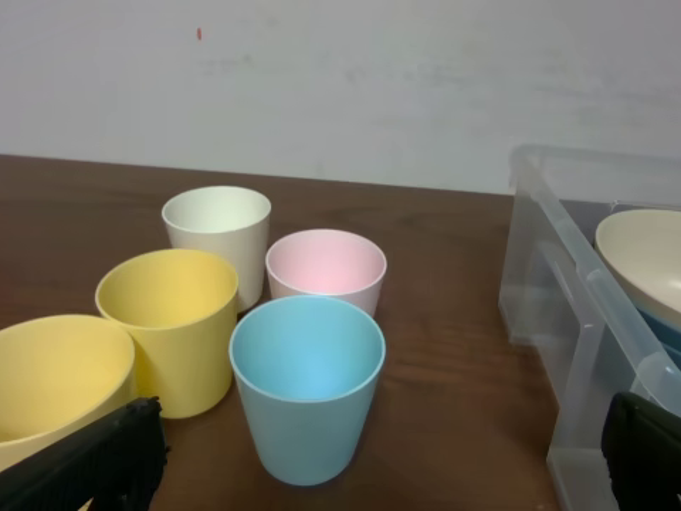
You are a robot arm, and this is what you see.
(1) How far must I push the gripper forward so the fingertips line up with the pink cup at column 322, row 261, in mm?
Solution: 228 mm
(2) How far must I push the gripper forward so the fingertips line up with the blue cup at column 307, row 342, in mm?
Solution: 152 mm
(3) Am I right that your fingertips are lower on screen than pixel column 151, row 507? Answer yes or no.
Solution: no
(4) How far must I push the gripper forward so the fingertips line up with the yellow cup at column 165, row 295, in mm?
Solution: 184 mm
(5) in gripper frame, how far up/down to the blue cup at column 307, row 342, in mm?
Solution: down by 93 mm
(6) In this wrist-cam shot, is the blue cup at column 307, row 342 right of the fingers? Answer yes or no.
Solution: no
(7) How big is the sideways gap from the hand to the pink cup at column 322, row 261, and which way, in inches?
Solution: left by 1.5 in
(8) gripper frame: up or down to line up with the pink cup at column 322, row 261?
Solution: down
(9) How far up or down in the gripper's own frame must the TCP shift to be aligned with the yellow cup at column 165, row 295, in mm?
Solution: down by 81 mm
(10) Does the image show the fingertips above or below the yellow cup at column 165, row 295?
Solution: below
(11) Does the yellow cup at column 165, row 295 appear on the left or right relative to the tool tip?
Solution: left
